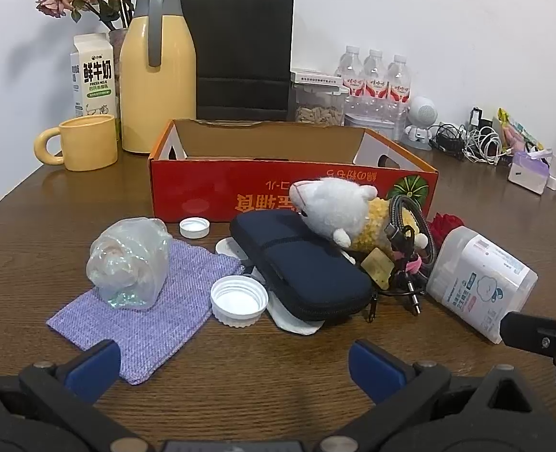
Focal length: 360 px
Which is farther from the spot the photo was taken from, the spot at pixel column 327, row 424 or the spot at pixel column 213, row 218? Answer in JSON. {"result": "spot at pixel column 213, row 218"}
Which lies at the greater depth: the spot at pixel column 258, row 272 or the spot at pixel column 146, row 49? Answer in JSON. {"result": "spot at pixel column 146, row 49"}
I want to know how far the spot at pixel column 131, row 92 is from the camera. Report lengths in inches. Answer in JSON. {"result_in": 21.5}
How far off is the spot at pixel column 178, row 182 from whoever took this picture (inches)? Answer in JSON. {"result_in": 13.7}
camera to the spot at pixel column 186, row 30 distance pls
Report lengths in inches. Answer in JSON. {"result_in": 21.7}
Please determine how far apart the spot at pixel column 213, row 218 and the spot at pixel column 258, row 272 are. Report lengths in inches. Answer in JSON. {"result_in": 4.5}
